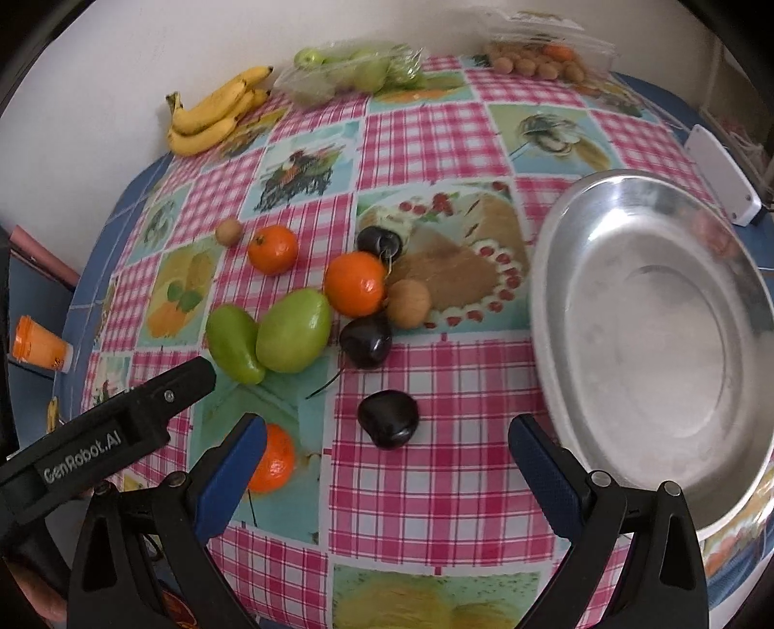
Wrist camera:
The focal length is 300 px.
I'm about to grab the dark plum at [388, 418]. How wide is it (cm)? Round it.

3 cm wide.

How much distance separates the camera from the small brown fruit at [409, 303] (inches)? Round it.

It's 6 in away.

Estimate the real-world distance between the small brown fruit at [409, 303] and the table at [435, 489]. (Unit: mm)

Close to 97 mm.

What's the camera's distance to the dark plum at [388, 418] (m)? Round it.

Its depth is about 0.13 m.

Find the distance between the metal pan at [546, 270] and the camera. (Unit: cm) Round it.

13 cm from the camera.

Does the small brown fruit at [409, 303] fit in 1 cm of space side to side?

No

